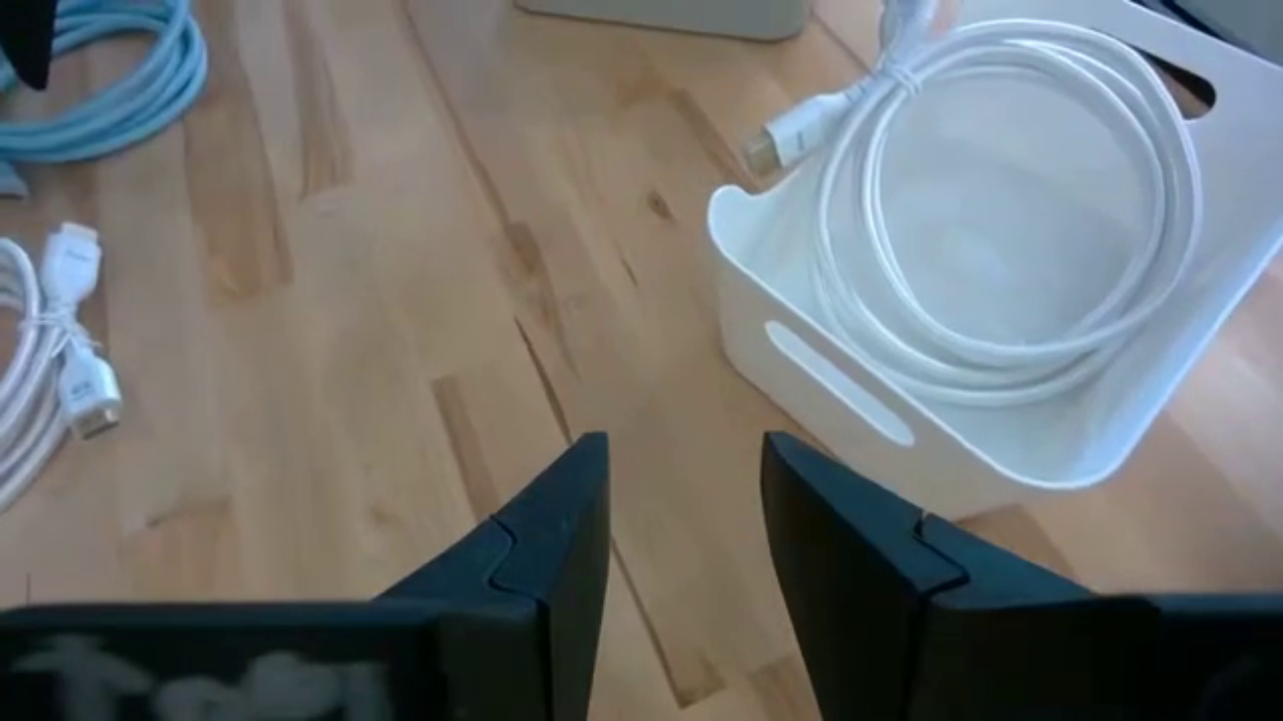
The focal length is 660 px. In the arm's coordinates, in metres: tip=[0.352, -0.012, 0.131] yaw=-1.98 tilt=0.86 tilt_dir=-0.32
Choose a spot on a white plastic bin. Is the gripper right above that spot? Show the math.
White plastic bin: pixel (969, 461)
Where the gripper would land: (710, 597)
Error right in the image ≈ 0.072 m
Error up in the image ≈ 0.023 m
Image right, in the arm's axes = (cos(yaw), sin(yaw)) = (cos(-1.98), sin(-1.98)) = (-0.398, -0.917)
Image up, in the arm's axes = (-sin(yaw), cos(yaw)) = (0.917, -0.398)
Move = error right × image right + error up × image up = 0.072 × (-0.398, -0.917) + 0.023 × (0.917, -0.398) = (-0.008, -0.075) m
New position = tip + move = (0.352, -0.012) + (-0.008, -0.075) = (0.344, -0.087) m
Distance to move = √((-0.008)² + (-0.075)²) = 0.075 m
Lined up (within 0.02 m)? 0.075 ≥ 0.02, so no
